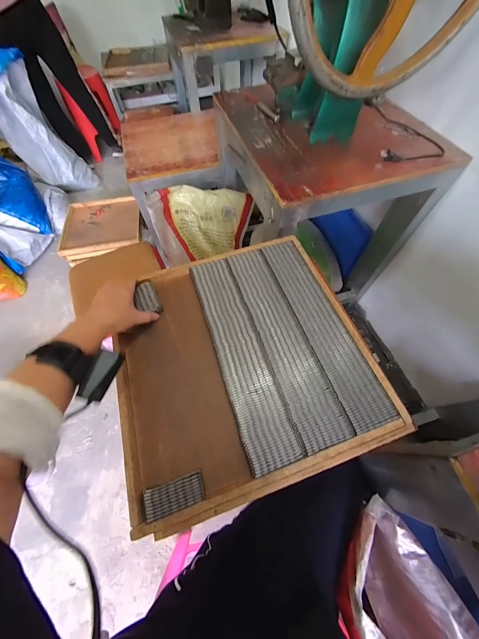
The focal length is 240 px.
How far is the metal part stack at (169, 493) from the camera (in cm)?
31.9
